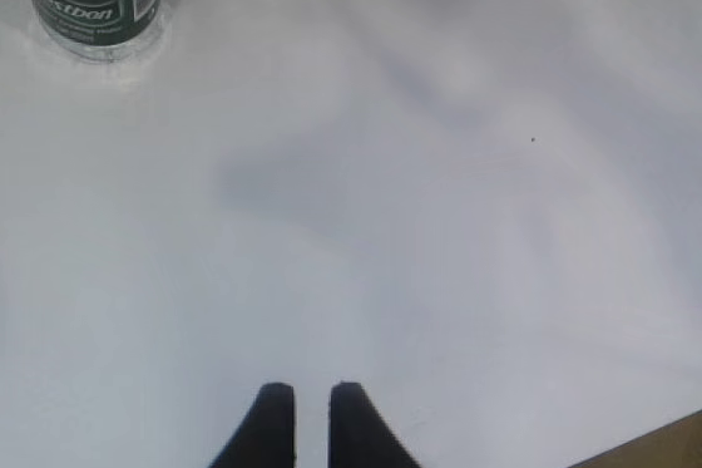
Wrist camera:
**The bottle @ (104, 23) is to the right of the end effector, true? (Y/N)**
N

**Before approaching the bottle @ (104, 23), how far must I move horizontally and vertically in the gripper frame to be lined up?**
You'd move 0.089 m to the left and 0.074 m up.

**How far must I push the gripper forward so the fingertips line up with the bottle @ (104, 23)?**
0.189 m or so.

